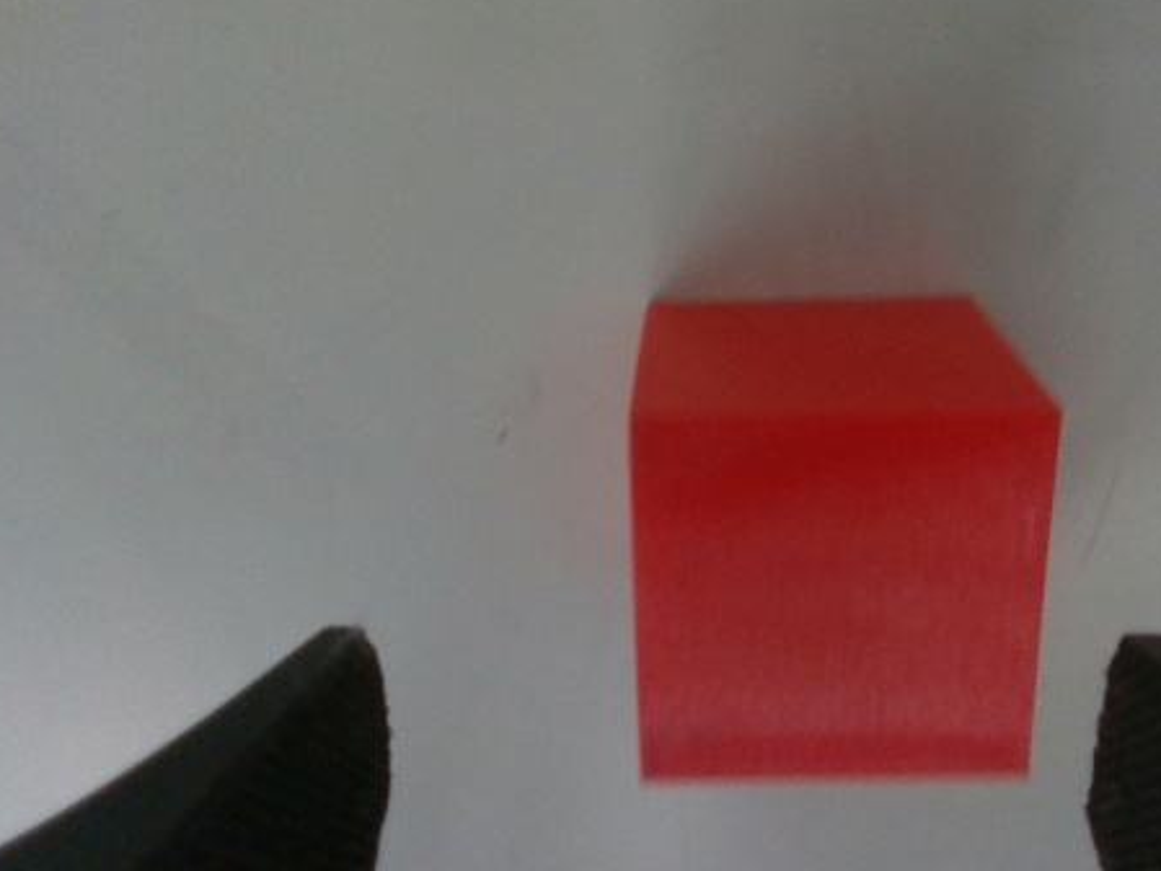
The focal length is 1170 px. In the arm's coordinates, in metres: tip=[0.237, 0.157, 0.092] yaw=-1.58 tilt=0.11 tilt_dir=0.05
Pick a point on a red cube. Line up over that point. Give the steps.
Red cube: pixel (844, 536)
Spot straight below the gripper: (730, 659)
Error right in the picture ~ 0.013 m
Error up in the picture ~ 0.015 m
Picture right, in the arm's axes = (cos(yaw), sin(yaw)) = (cos(-1.58), sin(-1.58)) = (-0.009, -1.000)
Picture up, in the arm's axes = (-sin(yaw), cos(yaw)) = (1.000, -0.009)
Move = error right * picture right + error up * picture up = 0.013 * (-0.009, -1.000) + 0.015 * (1.000, -0.009) = (0.015, -0.013) m
Target = tip + move = (0.237, 0.157) + (0.015, -0.013) = (0.252, 0.144) m
Distance to move = sqrt(0.015**2 + (-0.013)**2) = 0.01985 m
Lined up before moving (within 0.02 m)? 0.01985 < 0.02, so yes
